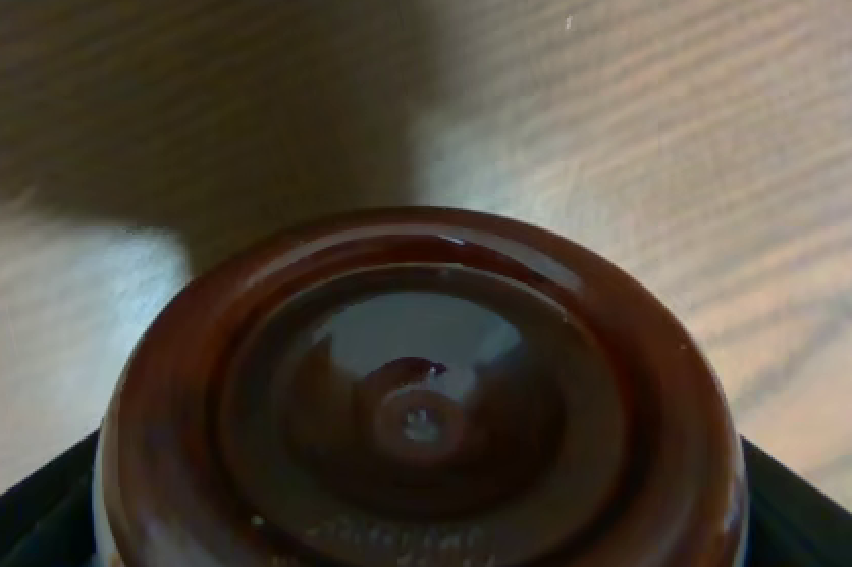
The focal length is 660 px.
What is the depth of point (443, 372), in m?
0.08
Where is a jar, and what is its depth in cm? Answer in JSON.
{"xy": [418, 396], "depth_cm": 7.7}
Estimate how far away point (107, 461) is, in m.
0.07
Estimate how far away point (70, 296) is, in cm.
12.4
